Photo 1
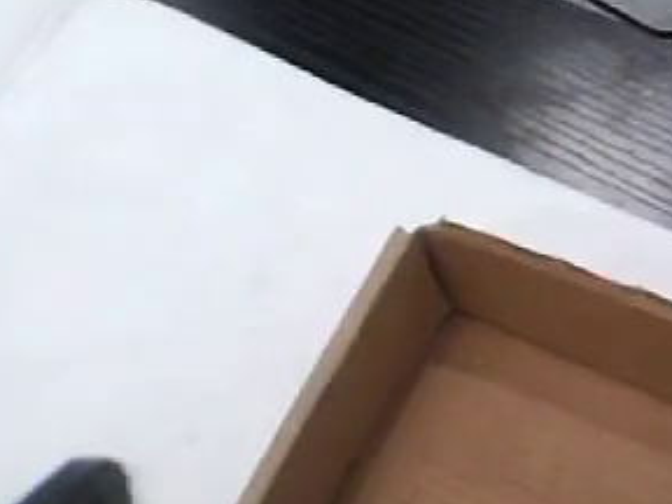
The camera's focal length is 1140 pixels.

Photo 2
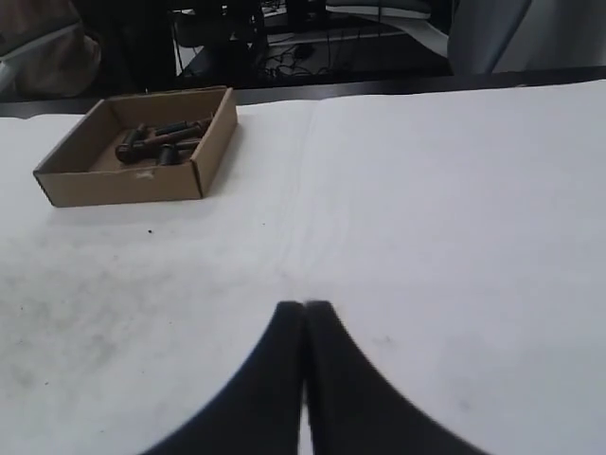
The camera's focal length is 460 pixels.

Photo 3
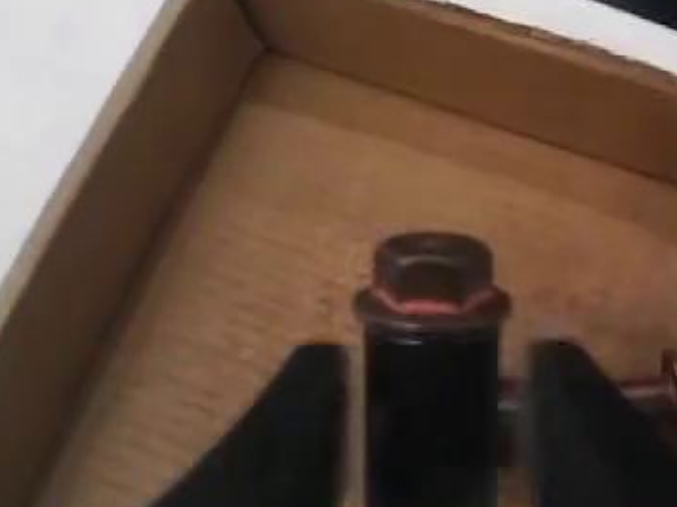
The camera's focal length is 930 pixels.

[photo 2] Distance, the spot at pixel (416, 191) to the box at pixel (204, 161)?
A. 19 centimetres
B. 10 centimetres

A. 19 centimetres

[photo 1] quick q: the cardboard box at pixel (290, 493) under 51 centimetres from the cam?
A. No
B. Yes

B. Yes

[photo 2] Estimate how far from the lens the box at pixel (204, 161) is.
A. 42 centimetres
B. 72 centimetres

A. 42 centimetres

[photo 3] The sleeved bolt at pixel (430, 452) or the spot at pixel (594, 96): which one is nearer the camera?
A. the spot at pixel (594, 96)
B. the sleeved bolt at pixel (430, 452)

B. the sleeved bolt at pixel (430, 452)

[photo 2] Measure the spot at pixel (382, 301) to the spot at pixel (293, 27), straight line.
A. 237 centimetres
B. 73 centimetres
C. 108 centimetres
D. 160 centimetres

A. 237 centimetres

